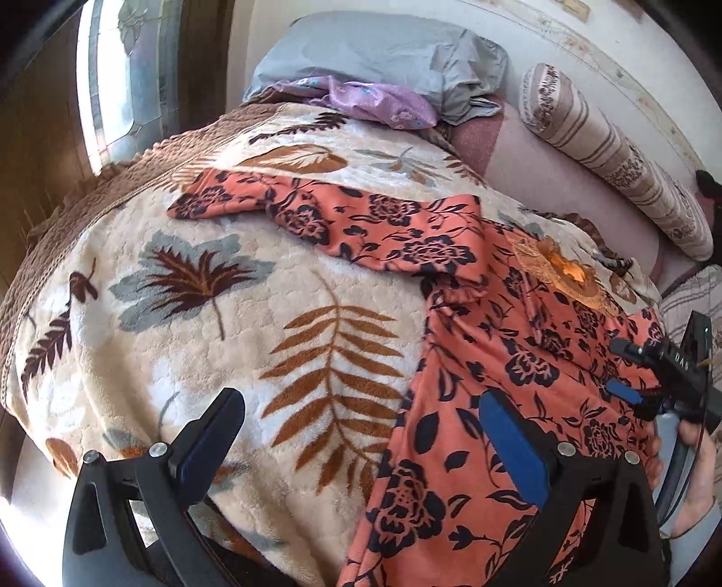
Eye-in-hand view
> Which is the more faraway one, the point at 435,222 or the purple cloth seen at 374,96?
purple cloth seen at 374,96
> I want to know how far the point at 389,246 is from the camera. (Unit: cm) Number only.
27.2
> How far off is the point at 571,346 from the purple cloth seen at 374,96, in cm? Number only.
51.3
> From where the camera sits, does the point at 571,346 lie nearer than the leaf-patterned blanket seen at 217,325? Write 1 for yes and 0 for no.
0
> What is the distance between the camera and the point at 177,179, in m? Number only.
0.262
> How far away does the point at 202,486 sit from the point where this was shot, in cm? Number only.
6.2
